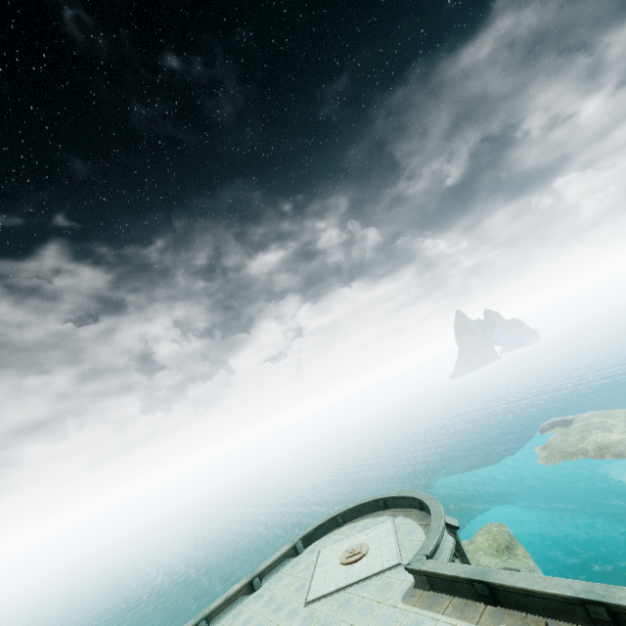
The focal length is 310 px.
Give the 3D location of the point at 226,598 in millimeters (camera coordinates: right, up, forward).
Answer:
(-5423, -17863, 19609)

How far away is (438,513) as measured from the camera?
17922mm

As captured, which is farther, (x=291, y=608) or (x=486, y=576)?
(x=291, y=608)

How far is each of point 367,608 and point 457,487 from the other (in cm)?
4640

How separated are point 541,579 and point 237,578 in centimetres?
7917

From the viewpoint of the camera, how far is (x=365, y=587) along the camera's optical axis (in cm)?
1594

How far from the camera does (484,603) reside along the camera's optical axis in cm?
1179

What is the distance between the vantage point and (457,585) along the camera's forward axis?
1277 centimetres

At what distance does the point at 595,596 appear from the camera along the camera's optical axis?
9.27 meters

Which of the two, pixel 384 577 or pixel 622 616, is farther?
pixel 384 577

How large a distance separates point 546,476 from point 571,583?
130ft

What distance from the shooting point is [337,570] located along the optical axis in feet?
60.3

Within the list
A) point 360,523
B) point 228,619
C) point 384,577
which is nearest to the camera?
point 384,577

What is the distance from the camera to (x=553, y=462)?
41.5 m

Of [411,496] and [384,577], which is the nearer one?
[384,577]

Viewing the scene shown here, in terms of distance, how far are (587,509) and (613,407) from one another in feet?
174

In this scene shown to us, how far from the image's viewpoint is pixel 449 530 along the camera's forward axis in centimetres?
1722

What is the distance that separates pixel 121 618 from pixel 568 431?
102 m

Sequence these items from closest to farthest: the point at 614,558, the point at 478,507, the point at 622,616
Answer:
the point at 622,616, the point at 614,558, the point at 478,507

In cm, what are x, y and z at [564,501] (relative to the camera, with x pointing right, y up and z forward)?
(2950, -2205, 3666)

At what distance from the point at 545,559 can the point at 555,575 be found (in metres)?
1.64

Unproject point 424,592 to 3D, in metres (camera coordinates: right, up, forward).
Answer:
(4.93, -12.29, 13.77)

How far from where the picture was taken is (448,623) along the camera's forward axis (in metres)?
11.7
